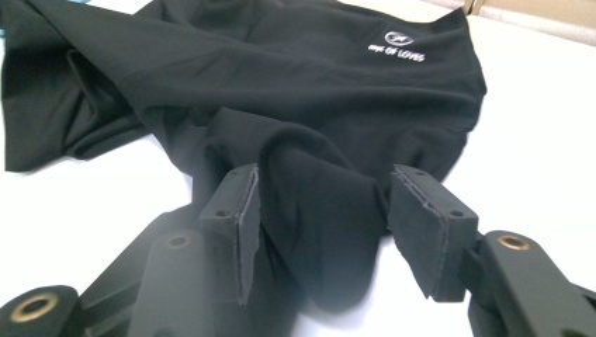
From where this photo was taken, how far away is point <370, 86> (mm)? 209 mm
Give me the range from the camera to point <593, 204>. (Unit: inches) 7.2 in
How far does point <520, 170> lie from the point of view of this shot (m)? 0.198 m
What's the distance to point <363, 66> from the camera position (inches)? 9.8 in
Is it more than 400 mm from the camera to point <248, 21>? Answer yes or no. No
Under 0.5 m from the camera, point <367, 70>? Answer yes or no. Yes
